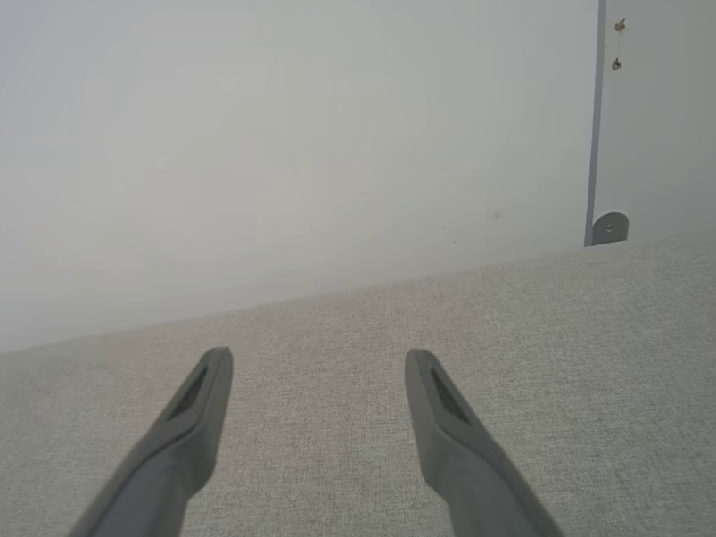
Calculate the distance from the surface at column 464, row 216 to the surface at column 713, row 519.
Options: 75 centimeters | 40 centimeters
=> 40 centimeters
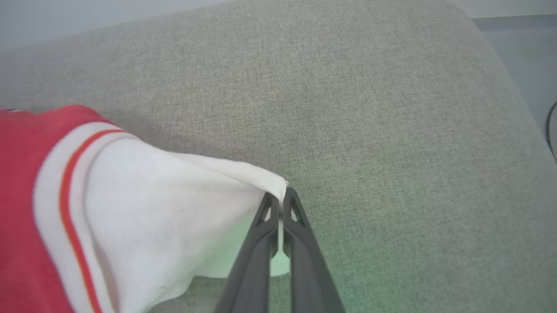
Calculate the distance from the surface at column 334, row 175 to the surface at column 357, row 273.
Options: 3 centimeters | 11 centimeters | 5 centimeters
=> 5 centimeters
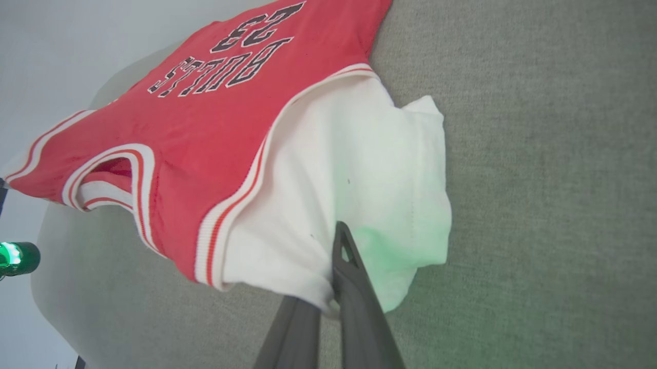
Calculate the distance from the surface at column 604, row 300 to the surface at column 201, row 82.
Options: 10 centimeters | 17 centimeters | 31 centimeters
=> 31 centimeters
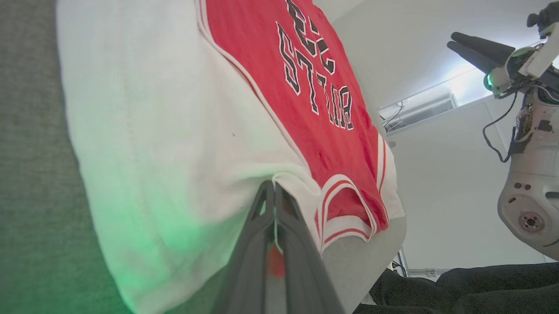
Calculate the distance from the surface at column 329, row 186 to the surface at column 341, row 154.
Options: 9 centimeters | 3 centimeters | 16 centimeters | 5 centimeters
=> 5 centimeters
